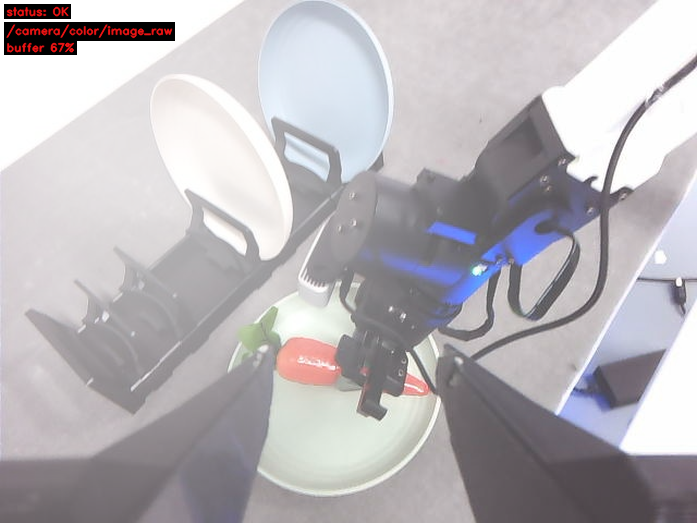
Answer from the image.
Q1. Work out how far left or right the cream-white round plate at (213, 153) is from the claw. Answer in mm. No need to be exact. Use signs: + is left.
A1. 150

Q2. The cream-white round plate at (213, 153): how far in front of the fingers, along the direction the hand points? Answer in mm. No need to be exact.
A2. 412

